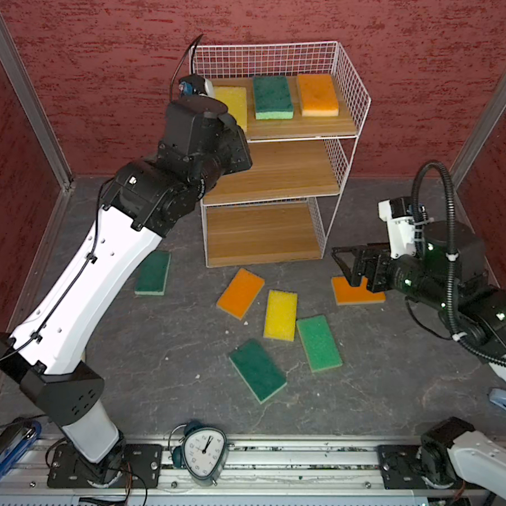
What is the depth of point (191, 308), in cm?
97.0
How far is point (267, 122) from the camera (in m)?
0.755
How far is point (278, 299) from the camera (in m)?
0.967
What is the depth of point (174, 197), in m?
0.447
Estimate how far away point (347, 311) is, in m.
0.968
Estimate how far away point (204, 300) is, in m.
0.984
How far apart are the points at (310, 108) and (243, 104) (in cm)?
12.5
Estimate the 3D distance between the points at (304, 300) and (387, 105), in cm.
55.0
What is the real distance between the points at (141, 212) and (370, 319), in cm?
70.4
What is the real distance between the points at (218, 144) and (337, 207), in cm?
47.8
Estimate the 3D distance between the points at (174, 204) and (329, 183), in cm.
50.5
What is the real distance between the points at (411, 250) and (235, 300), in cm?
46.0
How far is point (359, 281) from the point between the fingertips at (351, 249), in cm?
9.0
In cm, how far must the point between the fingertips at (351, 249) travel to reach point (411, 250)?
10.5
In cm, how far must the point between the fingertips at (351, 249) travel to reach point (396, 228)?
10.6
